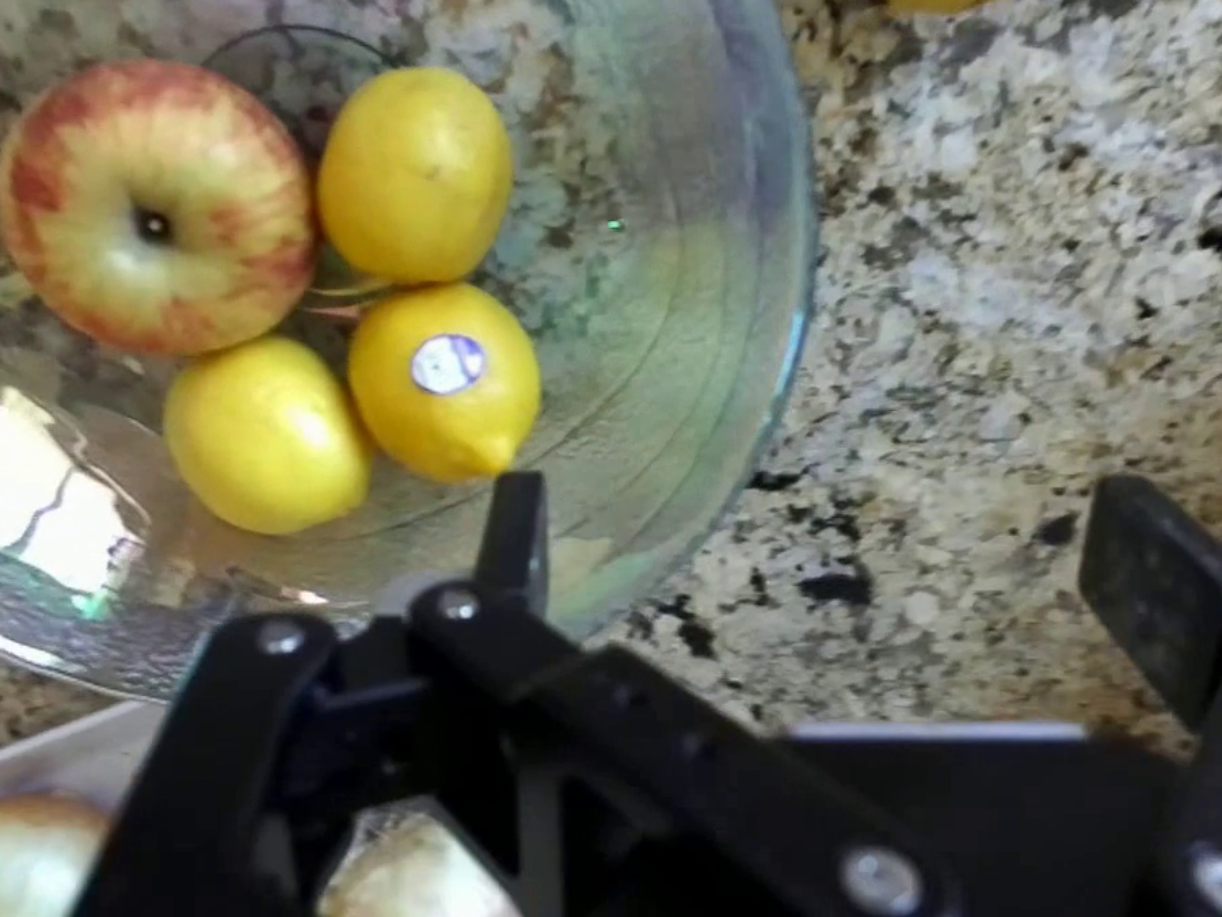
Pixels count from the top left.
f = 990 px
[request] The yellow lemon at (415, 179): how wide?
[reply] 0.054 metres
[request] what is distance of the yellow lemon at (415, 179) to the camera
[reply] 0.272 metres
